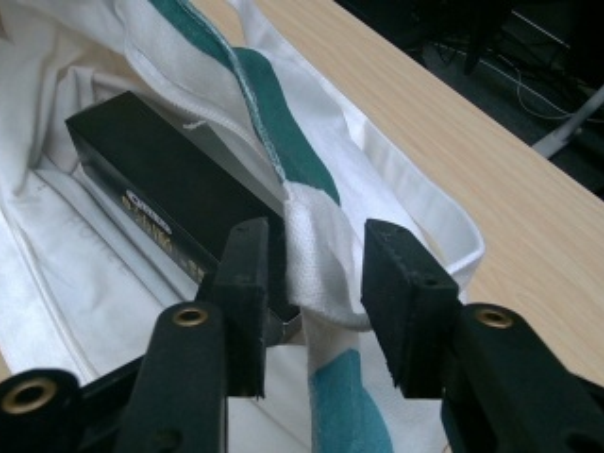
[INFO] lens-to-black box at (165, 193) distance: 22.9 centimeters
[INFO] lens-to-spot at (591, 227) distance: 38.3 centimeters
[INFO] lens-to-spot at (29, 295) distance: 20.7 centimeters
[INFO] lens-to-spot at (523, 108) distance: 164.7 centimeters
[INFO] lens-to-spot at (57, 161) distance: 28.5 centimeters
